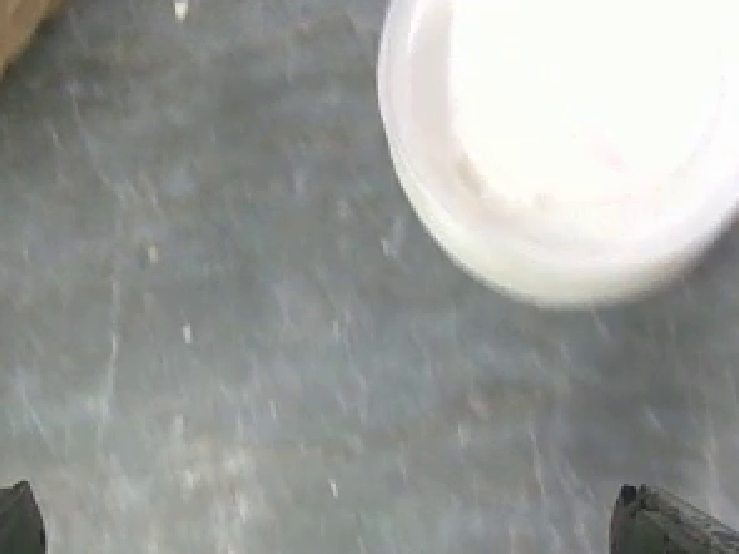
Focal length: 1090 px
[INFO] distance from camera to the spot at 582,517 (centimeters): 29.3
[INFO] lens-to-spot at 484,344 distance (centimeters): 30.3
[INFO] closest to lens, the spot at 1,522 or the spot at 306,86: spot at 1,522
[INFO] farther item, the spot at 464,109 vs the spot at 71,73: spot at 71,73
[INFO] estimated depth of the spot at 447,434 (centimeters): 30.2
[INFO] the spot at 582,517 / the spot at 306,86 distance (centimeters): 14.5
[INFO] real distance the spot at 71,73 to the spot at 1,522 (centimeters): 23.1
